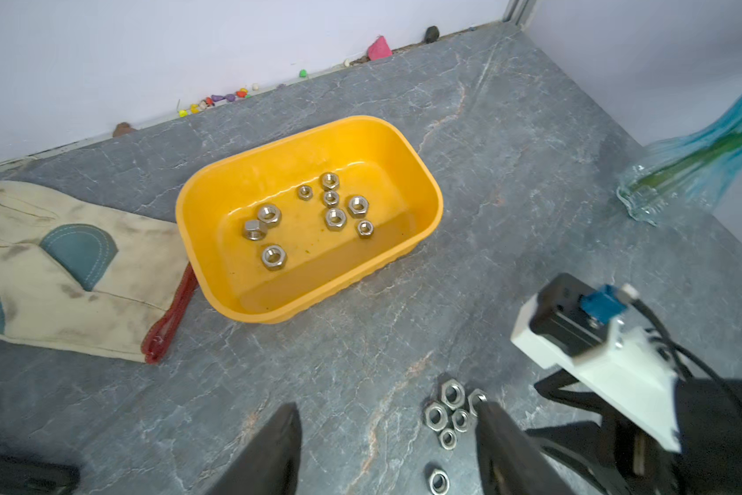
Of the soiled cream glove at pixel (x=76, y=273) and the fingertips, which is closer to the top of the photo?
the soiled cream glove at pixel (x=76, y=273)
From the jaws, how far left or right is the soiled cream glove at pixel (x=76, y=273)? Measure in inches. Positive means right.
-11.9
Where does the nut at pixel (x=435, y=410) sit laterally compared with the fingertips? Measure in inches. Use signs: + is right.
2.0
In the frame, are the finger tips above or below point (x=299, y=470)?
above
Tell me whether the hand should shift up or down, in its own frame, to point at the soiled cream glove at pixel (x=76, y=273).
down
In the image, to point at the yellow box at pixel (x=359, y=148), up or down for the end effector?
up
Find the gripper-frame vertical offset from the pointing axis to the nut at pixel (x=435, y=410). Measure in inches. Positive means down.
7.1
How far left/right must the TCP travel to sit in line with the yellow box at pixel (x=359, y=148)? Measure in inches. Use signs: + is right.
-1.3
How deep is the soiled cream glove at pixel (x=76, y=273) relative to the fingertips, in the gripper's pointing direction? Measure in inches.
7.4
